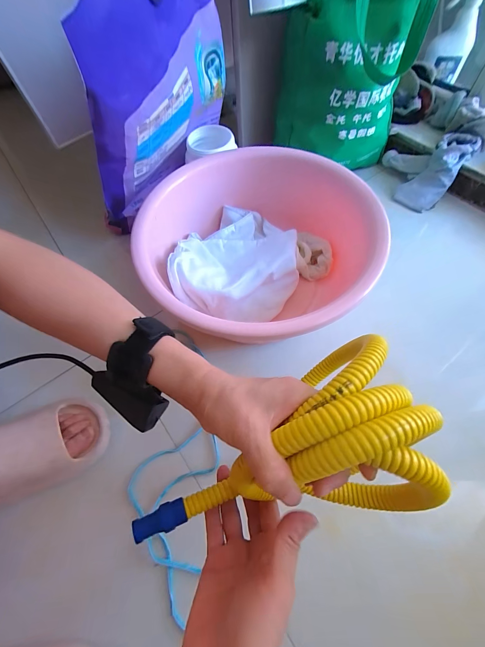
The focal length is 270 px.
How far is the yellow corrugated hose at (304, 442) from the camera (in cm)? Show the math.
Edges: (131, 525), (451, 487)
Actual size ≈ 26.2 cm
Size in pixels = √((451 - 131)² + (525 - 487)²) = 322 px
Distance from the camera = focal length × actual size / size in pixels = 270 × 26.2 / 322 = 22.0 cm
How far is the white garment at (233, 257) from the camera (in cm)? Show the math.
Edges: (167, 264), (297, 264)
Actual size ≈ 24.7 cm
Size in pixels = 297 - 167 = 130 px
Distance from the camera = focal length × actual size / size in pixels = 270 × 24.7 / 130 = 51.3 cm
